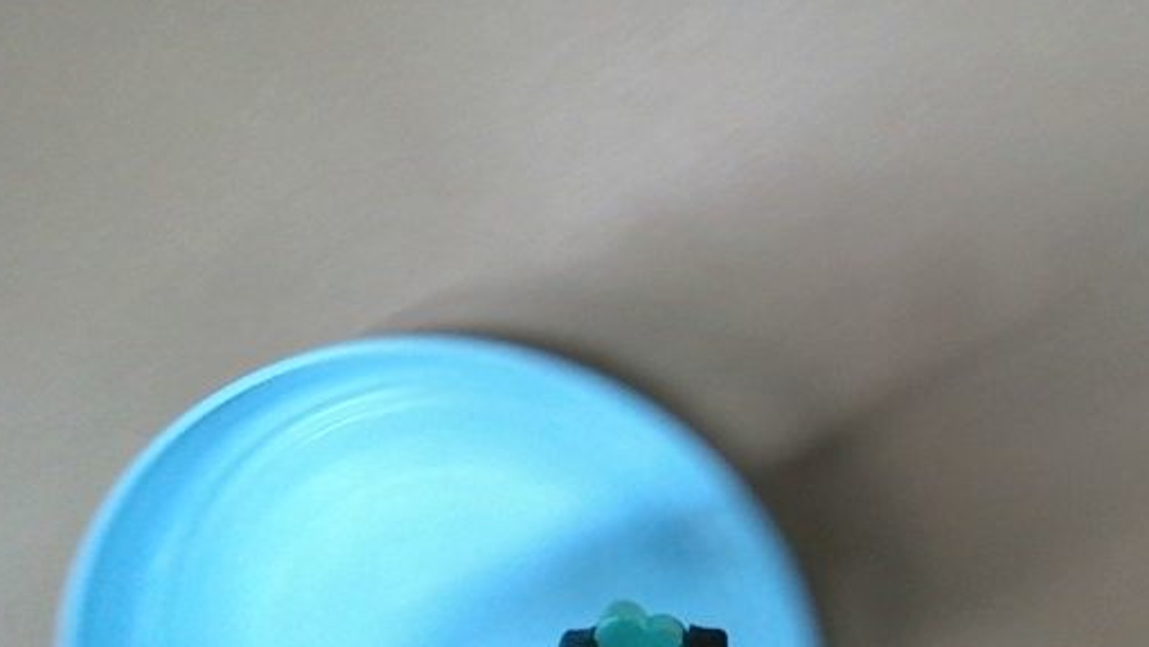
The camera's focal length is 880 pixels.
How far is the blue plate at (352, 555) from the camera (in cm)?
22.7
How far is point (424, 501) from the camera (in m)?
0.235
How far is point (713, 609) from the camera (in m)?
0.234
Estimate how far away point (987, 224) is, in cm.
22.5
